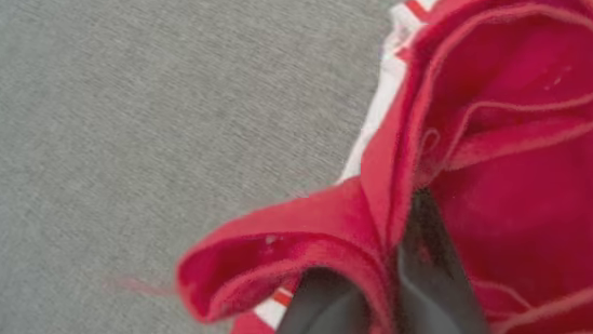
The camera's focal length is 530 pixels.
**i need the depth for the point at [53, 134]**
about 23.7 cm

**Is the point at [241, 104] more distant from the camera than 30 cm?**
no

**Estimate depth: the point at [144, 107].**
about 21.7 cm

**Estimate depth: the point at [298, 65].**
about 18.9 cm

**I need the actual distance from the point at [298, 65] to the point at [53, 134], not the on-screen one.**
about 11.5 cm

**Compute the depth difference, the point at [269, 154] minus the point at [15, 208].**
about -5.4 cm

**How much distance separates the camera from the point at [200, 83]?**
about 20.7 cm

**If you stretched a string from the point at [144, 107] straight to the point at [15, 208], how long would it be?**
about 7.5 cm

